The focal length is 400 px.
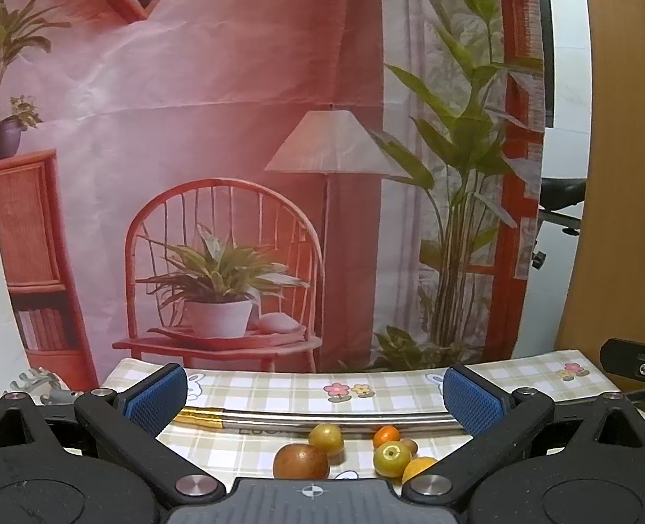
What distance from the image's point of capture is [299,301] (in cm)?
82.1

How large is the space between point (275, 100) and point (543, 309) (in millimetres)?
1046

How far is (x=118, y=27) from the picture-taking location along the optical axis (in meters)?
0.594

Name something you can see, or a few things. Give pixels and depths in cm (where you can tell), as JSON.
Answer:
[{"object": "checked tablecloth", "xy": [267, 387], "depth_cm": 63.2}, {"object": "orange-yellow fruit", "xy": [419, 470]}, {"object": "printed backdrop", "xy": [241, 125], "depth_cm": 69.1}, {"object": "small orange fruit", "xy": [385, 435], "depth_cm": 47.9}, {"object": "yellow-green fruit", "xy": [326, 438], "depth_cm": 46.5}, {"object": "brown round fruit", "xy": [302, 462], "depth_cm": 40.5}]

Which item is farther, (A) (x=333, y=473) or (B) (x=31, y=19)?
(B) (x=31, y=19)

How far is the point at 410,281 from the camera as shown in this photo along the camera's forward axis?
834mm

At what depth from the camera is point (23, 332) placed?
0.741 metres

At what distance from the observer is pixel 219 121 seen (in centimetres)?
68.3

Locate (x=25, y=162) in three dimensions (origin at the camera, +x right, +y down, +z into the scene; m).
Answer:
(-0.611, -0.212, 0.634)

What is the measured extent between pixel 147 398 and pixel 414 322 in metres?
0.810

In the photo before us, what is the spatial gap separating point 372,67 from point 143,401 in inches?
28.61

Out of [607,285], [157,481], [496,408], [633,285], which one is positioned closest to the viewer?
[157,481]

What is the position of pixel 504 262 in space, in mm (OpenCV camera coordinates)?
(414, -1, 842)

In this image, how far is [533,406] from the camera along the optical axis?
0.084 m

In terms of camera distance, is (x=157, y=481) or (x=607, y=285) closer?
(x=157, y=481)

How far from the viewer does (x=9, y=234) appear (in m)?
0.671

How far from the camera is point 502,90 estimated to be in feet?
2.373

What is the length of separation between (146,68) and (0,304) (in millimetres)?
880
